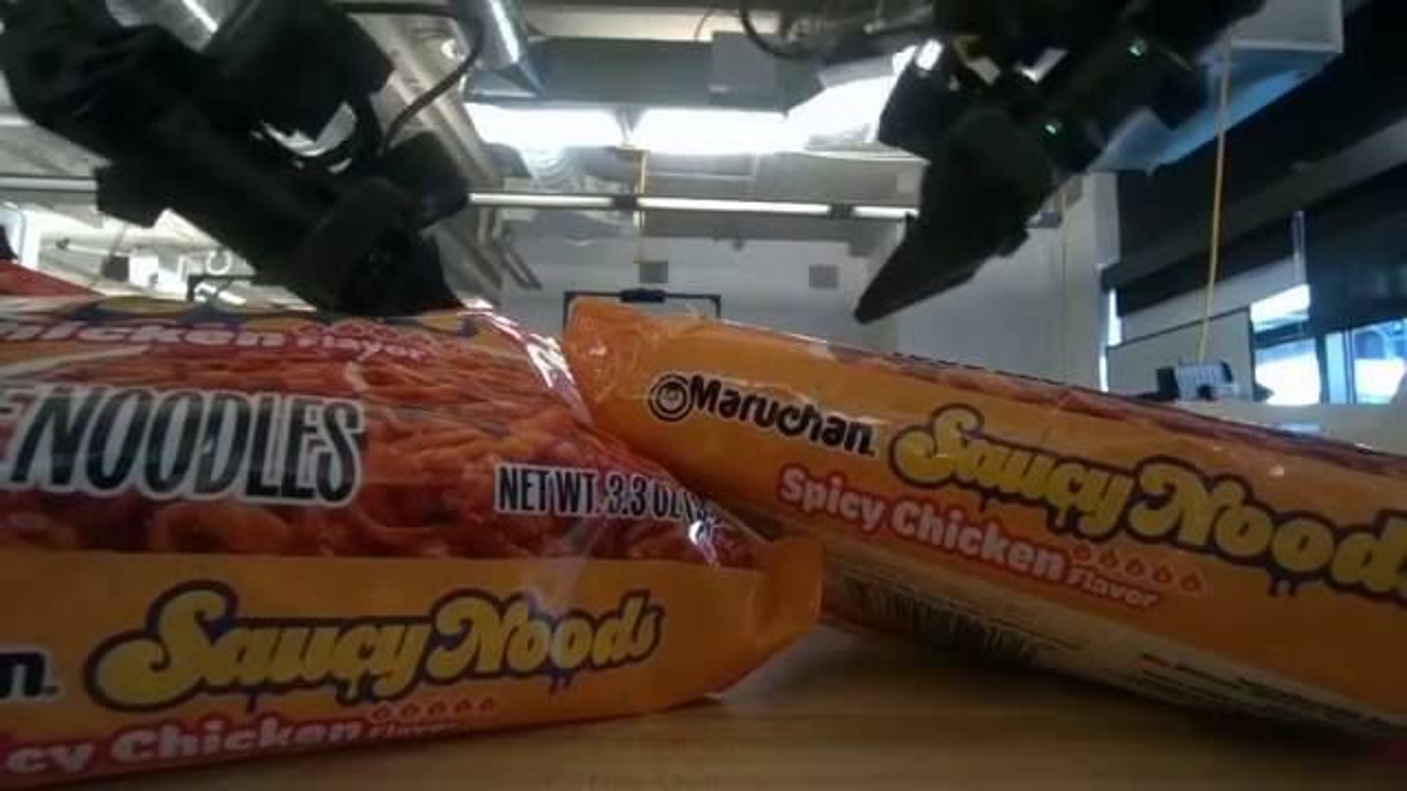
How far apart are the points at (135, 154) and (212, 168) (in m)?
0.036
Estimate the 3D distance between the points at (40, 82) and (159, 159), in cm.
6.5
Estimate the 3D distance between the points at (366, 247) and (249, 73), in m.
0.131
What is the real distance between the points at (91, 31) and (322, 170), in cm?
11.7
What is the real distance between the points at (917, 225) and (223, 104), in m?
0.370
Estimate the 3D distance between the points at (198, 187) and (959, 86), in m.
0.387
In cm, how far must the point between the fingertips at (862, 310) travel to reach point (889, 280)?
3.3
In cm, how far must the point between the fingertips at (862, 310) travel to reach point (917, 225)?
6.1
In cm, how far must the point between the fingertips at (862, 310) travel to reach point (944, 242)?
6.1
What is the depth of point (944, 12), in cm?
42.2
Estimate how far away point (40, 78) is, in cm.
34.1
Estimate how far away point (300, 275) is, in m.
0.295
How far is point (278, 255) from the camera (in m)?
0.357
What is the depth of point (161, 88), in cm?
37.3
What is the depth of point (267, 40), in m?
0.348
